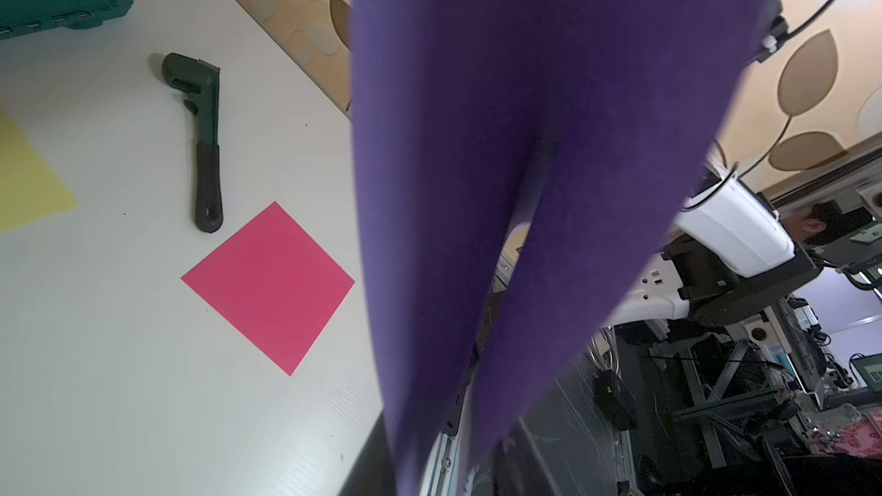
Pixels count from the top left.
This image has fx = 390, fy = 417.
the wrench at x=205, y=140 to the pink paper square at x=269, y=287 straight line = 7.1 inches.
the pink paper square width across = 5.7 inches.
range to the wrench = 17.9 inches.
